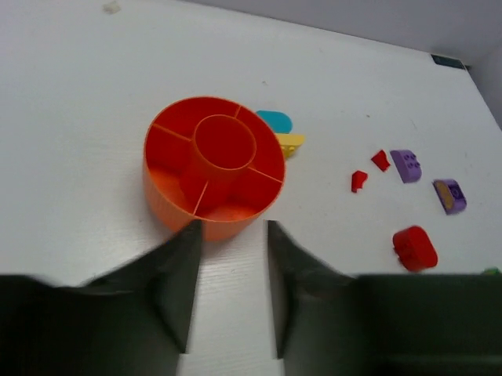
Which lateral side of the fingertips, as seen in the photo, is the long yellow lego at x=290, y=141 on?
right
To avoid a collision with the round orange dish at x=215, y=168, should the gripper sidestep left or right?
right
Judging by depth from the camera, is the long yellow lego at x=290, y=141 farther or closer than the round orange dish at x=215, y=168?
farther
